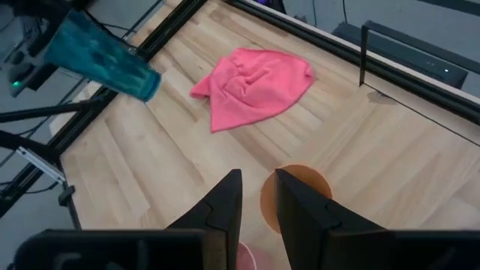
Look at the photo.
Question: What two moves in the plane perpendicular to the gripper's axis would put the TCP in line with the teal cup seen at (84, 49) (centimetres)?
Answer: You'd move 23.8 cm left and 5.0 cm up.

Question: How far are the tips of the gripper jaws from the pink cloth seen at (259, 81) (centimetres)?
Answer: 44.5 cm from the fingertips.

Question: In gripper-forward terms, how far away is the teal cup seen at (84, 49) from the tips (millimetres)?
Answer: It's 286 mm.

